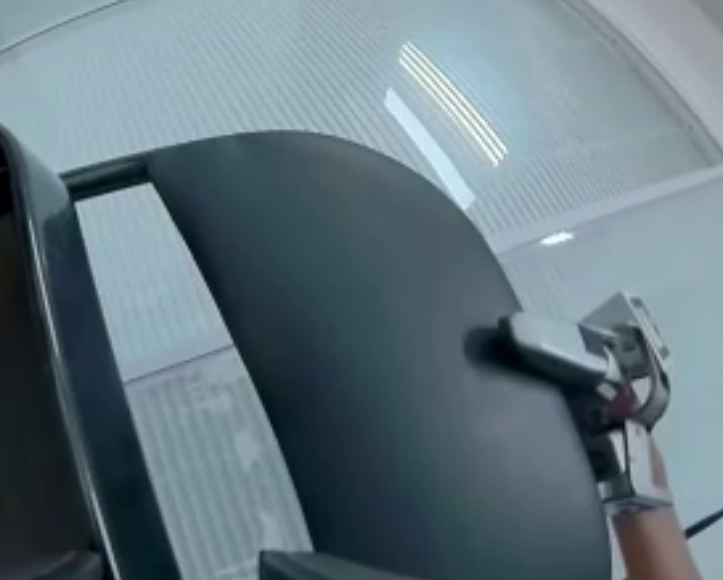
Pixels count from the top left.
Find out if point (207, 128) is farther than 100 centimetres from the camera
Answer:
nope
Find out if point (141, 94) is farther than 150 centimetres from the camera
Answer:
nope
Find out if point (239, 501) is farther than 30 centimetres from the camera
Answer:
yep
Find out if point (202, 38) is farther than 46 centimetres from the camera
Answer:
yep
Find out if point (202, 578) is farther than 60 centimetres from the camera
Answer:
nope
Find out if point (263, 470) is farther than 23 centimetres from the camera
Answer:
yep
